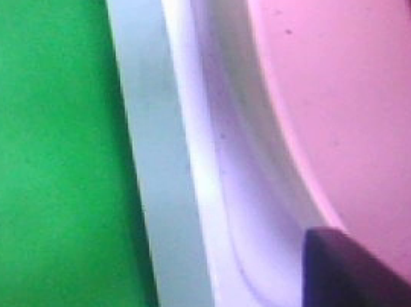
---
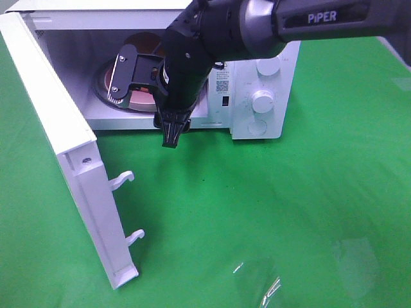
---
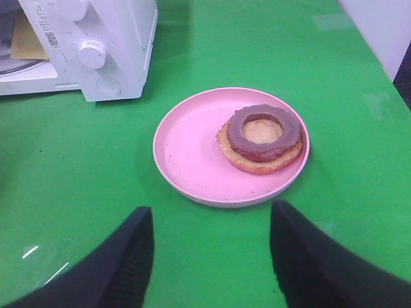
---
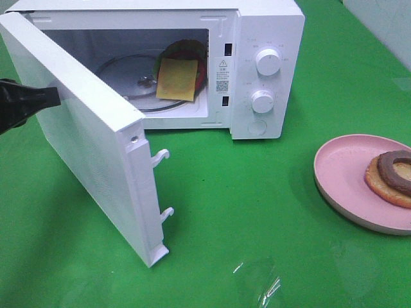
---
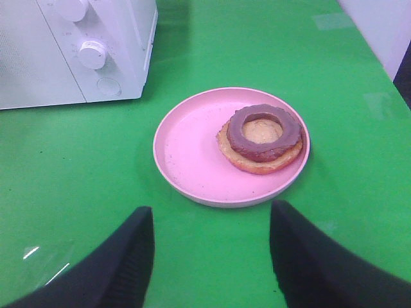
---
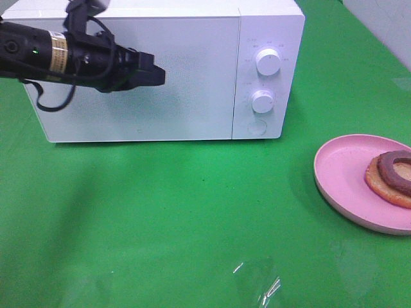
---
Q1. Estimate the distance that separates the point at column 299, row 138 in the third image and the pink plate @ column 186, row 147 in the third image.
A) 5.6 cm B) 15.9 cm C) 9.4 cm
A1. B

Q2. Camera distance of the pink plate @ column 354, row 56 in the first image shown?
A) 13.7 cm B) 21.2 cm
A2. B

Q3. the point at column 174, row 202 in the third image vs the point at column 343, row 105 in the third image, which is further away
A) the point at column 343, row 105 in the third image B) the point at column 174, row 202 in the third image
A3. A

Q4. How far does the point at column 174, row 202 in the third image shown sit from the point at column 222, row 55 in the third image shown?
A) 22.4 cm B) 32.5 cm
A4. B

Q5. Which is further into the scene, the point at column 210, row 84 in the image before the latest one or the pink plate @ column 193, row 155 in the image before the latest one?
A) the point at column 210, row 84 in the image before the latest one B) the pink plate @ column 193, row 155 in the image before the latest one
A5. A

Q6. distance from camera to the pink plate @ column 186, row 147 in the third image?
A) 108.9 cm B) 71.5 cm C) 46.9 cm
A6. C

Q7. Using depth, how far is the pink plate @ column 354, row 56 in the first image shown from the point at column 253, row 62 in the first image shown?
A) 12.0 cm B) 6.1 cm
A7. B

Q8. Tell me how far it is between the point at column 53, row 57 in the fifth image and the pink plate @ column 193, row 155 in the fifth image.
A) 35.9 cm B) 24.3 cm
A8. B

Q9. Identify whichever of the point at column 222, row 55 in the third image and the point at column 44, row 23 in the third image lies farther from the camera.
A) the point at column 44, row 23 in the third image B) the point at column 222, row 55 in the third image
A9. B

